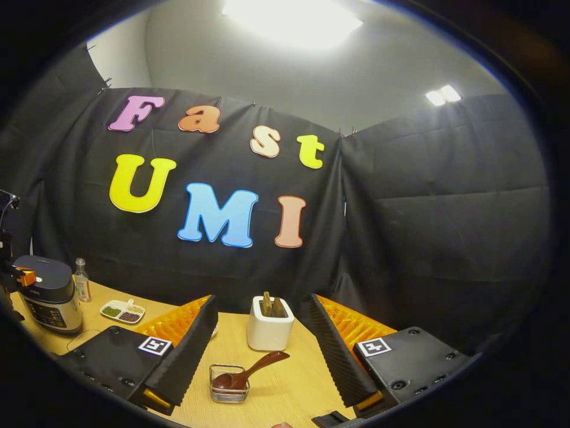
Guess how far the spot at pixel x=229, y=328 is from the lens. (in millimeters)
approx. 575 mm
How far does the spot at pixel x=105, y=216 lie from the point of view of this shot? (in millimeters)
approx. 584 mm
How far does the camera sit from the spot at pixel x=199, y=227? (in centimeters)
approx. 82.6 cm
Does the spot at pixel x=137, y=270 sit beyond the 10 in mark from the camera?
yes
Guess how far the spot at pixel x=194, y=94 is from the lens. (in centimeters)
approx. 82.9 cm
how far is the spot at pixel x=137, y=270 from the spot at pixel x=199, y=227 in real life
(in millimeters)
approx. 396 mm
